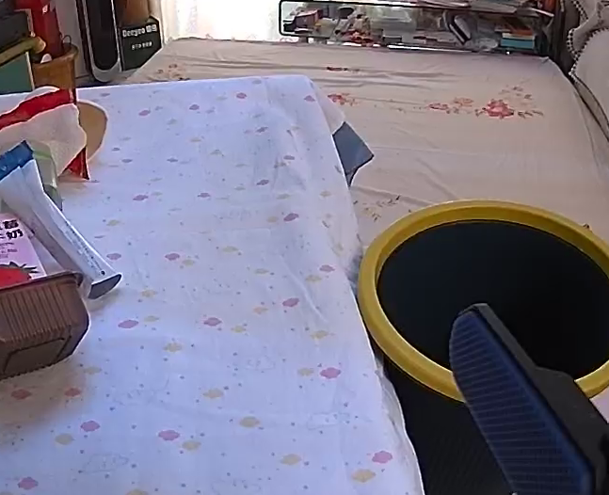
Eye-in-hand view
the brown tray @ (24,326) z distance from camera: 251 mm
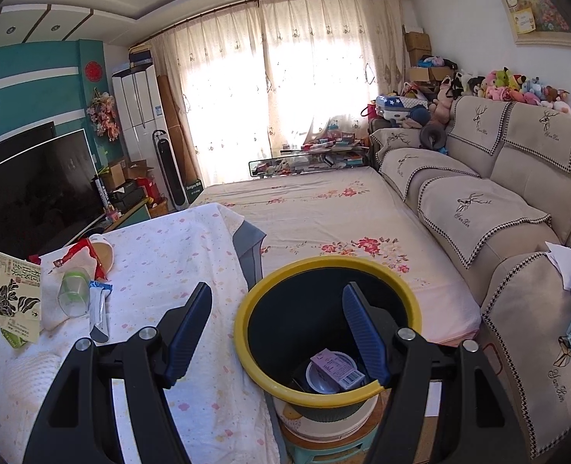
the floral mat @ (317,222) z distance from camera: 1452 mm
